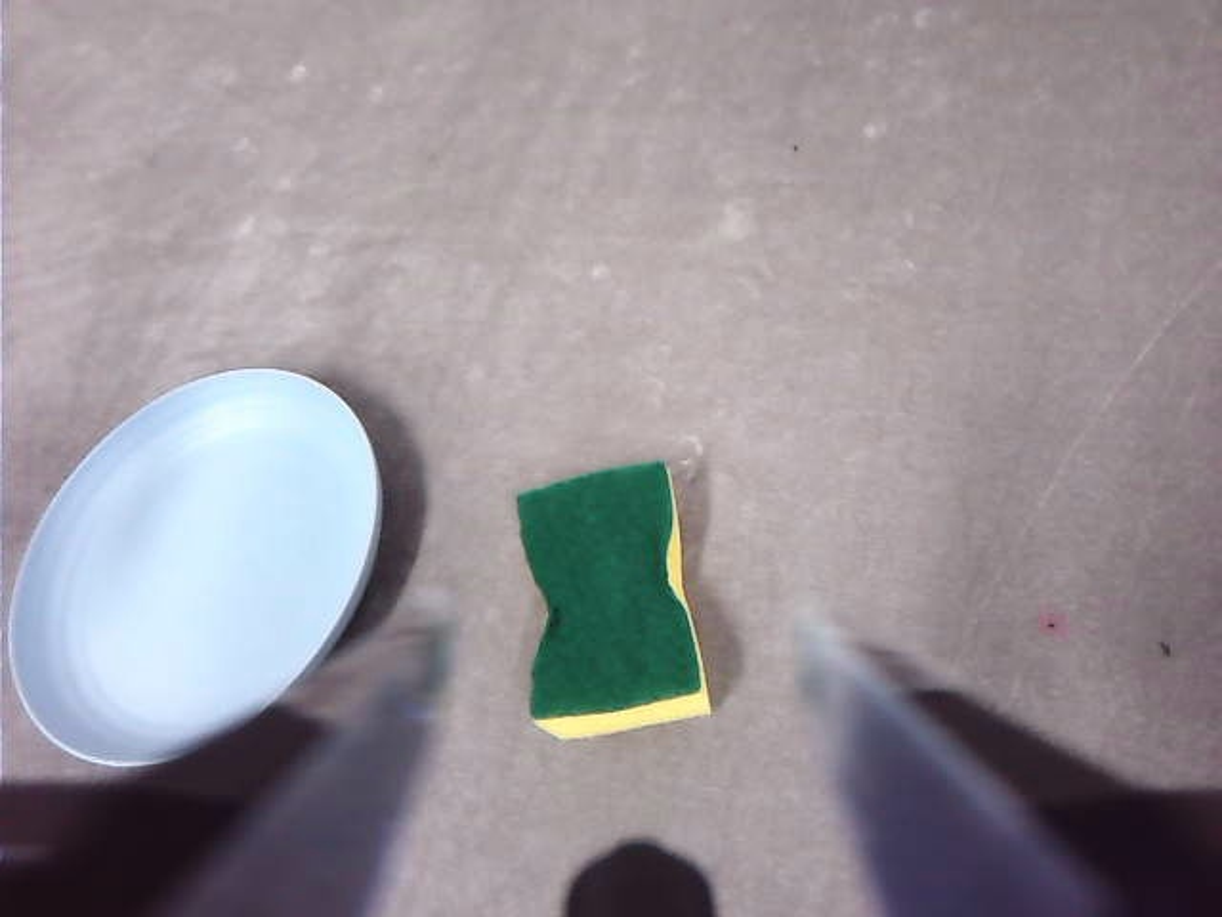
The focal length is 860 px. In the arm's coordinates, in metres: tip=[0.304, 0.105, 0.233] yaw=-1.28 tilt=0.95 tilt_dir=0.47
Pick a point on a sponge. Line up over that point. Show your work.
Sponge: pixel (611, 595)
Where the gripper would land: (764, 840)
Offset right in the picture: about -0.049 m
Offset up in the picture: about 0.087 m
Picture right, in the arm's axes = (cos(yaw), sin(yaw)) = (cos(-1.28), sin(-1.28)) = (0.287, -0.958)
Picture up, in the arm's axes = (-sin(yaw), cos(yaw)) = (0.958, 0.287)
Move = offset right * picture right + offset up * picture up = -0.049 * (0.287, -0.958) + 0.087 * (0.958, 0.287) = (0.069, 0.072) m
New position = tip + move = (0.304, 0.105) + (0.069, 0.072) = (0.373, 0.177) m
Length of the move = sqrt(0.069^2 + 0.072^2) = 0.100 m
Lined up before moving (within 0.02 m)? 0.100 >= 0.02, so no
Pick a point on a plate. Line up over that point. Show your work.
Plate: pixel (189, 562)
Where the gripper would land: (764, 840)
Offset right in the picture: about -0.280 m
Offset up in the picture: about 0.138 m
Picture right, in the arm's axes = (cos(yaw), sin(yaw)) = (cos(-1.28), sin(-1.28)) = (0.287, -0.958)
Picture up, in the arm's axes = (-sin(yaw), cos(yaw)) = (0.958, 0.287)
Move = offset right * picture right + offset up * picture up = -0.280 * (0.287, -0.958) + 0.138 * (0.958, 0.287) = (0.052, 0.308) m
New position = tip + move = (0.304, 0.105) + (0.052, 0.308) = (0.356, 0.413) m
Length of the move = sqrt(0.052^2 + 0.308^2) = 0.312 m
Lined up before moving (within 0.02 m)? 0.312 >= 0.02, so no
